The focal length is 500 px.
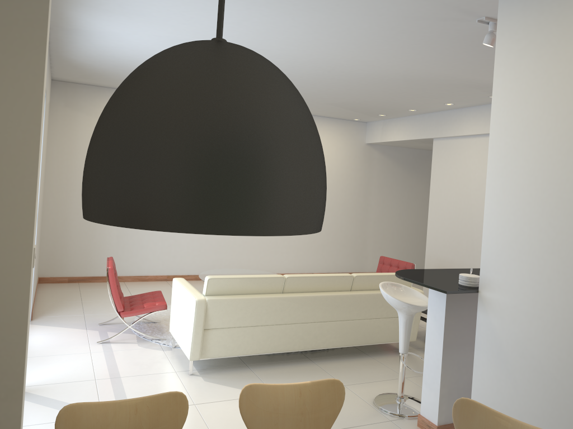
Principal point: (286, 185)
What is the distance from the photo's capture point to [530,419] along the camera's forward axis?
281 cm

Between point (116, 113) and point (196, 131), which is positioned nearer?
point (196, 131)

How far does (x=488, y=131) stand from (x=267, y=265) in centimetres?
454

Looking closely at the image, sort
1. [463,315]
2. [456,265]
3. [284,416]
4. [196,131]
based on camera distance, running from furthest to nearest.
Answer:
1. [456,265]
2. [463,315]
3. [284,416]
4. [196,131]

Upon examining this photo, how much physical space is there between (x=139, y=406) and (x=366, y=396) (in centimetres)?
278

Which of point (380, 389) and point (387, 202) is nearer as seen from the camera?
point (380, 389)

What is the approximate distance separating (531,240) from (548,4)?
1373 millimetres

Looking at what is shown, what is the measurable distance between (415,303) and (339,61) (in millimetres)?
2716

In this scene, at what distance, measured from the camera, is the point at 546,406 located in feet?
8.95

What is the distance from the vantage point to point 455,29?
4129mm

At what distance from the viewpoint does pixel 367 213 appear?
10.3m

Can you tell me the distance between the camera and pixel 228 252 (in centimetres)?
901

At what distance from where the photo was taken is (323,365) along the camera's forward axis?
5.02 m

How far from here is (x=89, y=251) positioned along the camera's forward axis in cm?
802

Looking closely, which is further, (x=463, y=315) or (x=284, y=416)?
(x=463, y=315)

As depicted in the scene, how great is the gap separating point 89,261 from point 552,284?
7082mm

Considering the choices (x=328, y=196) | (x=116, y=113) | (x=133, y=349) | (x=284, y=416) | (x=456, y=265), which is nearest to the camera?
(x=116, y=113)

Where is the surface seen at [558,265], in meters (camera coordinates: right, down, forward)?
(1.49, 0.44, 2.72)

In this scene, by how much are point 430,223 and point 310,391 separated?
6497 mm

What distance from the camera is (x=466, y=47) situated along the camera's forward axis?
4.59 m

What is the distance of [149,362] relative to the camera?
4795mm

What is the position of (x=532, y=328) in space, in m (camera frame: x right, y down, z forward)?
(1.41, 0.82, 2.83)

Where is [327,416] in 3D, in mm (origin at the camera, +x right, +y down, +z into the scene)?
(191, 1089, 2329)
